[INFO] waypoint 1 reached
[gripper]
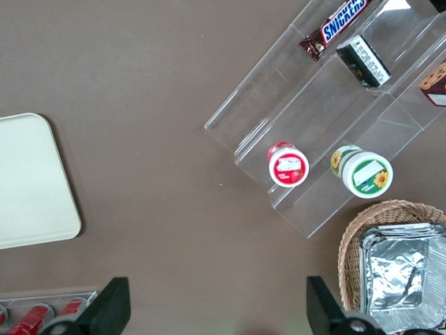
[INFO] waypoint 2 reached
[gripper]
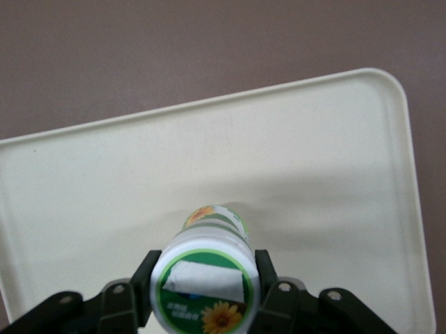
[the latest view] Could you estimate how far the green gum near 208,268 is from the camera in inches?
The distance from the camera to the green gum near 208,268 is 5 inches.
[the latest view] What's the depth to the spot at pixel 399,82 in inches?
The spot at pixel 399,82 is at a depth of 9 inches.
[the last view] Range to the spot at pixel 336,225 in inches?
Seen from the camera, the spot at pixel 336,225 lies at a depth of 10 inches.
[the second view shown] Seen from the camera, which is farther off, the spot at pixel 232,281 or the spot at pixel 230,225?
Measured from the camera, the farther of the spot at pixel 232,281 and the spot at pixel 230,225 is the spot at pixel 230,225.
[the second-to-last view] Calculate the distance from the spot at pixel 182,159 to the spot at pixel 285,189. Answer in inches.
The spot at pixel 182,159 and the spot at pixel 285,189 sit about 9 inches from each other.
